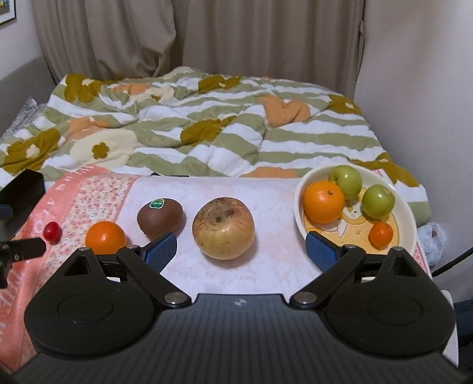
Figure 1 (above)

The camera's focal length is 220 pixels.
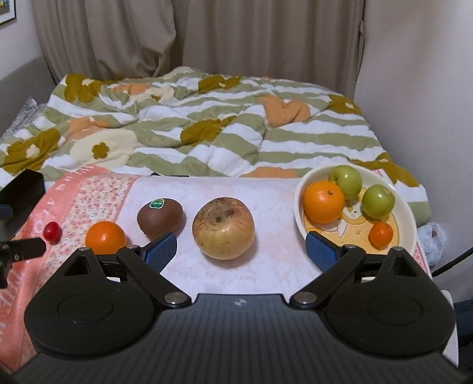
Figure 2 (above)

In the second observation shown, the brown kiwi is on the left.
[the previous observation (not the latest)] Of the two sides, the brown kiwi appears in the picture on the left.
